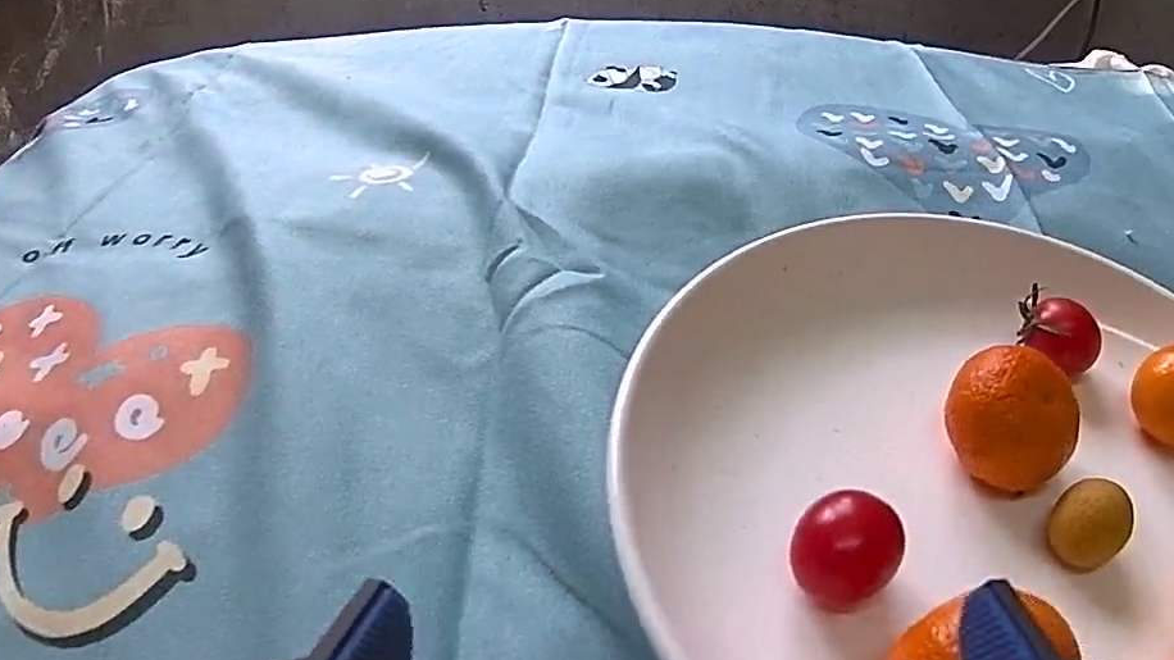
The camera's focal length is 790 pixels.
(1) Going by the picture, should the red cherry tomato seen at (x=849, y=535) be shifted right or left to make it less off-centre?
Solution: left
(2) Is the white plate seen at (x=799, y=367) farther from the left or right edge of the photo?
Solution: left
